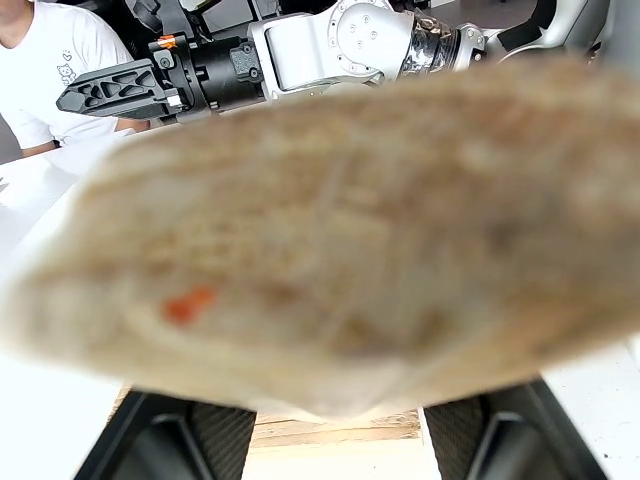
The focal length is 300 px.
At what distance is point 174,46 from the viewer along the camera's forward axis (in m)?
0.242

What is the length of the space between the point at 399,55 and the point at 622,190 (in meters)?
0.239

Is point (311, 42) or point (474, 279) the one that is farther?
point (311, 42)

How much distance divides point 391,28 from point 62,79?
109.0 cm

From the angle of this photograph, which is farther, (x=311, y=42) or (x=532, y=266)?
(x=311, y=42)

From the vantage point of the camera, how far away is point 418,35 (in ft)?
0.845

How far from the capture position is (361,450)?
18.4 cm

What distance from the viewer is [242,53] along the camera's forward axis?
9.86 inches

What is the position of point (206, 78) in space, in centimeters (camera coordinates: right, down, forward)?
(-10.4, -15.2, 25.5)

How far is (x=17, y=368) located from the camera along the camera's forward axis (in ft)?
0.953

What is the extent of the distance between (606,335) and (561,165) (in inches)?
1.96

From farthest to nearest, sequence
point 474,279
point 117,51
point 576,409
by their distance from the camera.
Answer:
point 117,51 → point 576,409 → point 474,279

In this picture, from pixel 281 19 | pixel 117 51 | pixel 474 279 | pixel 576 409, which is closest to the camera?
pixel 474 279

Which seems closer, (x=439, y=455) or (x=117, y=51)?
(x=439, y=455)

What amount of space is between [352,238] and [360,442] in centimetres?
16.3

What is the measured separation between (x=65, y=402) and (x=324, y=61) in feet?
1.195

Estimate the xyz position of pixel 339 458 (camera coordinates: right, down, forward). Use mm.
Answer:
(5, 120, 184)

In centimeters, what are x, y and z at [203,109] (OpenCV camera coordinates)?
(-11.0, -13.0, 26.3)

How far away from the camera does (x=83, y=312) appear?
84 mm

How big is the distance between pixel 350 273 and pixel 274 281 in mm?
17

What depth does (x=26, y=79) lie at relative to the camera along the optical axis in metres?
0.858

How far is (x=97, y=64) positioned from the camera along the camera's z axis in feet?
2.874

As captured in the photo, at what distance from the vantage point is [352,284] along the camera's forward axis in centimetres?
6.2
